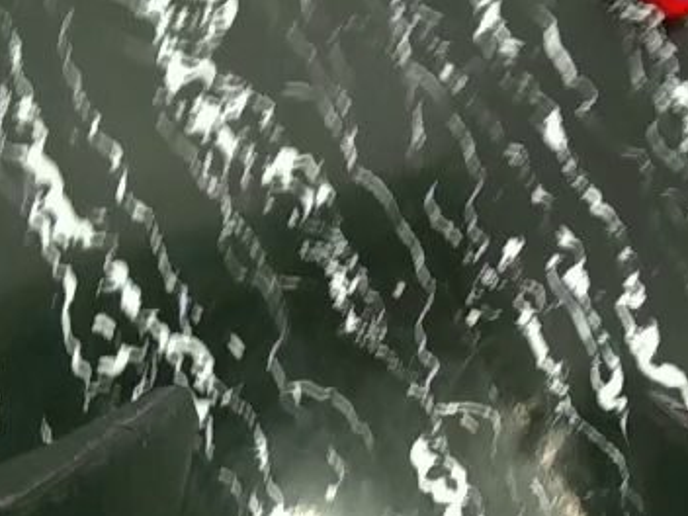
**Question:** Would you say the spot at (622, 417) or the spot at (22, 411) is farther from the camera?
**Answer:** The spot at (622, 417), it's more distant.

**Question:** Estimate the distance from the camera to the spot at (509, 515). No need to be exact.
**Answer:** I'd say 42cm.

**Question:** Give me the range from the camera to the spot at (344, 423). No need to be exact.
**Answer:** It's 42cm away.

**Question:** Can you tell if the spot at (673, 384) is more than 20cm away from the camera?
**Answer:** Yes

**Question:** Between the spot at (22, 411) and the spot at (337, 354), how far is it? No need to be exact.
**Answer:** About 16cm, straight-line.

**Question:** What is the distance between the camera and the spot at (88, 24)? No need to be exact.
**Answer:** That's 48cm.

**Question:** Tell me the distance from the viewpoint to the spot at (337, 354). No need to be exact.
**Answer:** Its depth is about 43cm.

